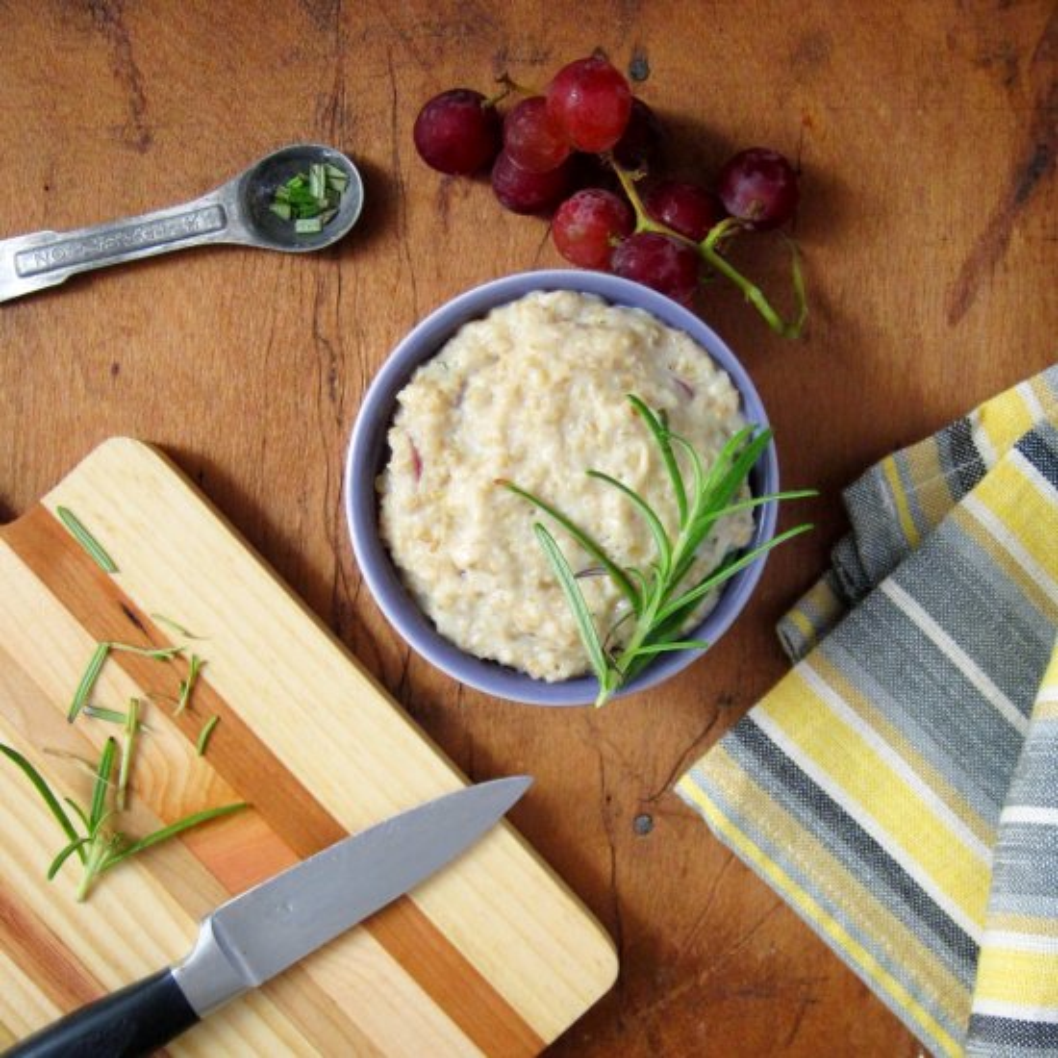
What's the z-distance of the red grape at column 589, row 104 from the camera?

The distance between the camera and the red grape at column 589, row 104 comes out to 0.470 m.

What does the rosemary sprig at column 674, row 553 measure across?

The width of the rosemary sprig at column 674, row 553 is 0.054 m.

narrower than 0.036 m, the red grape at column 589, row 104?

yes

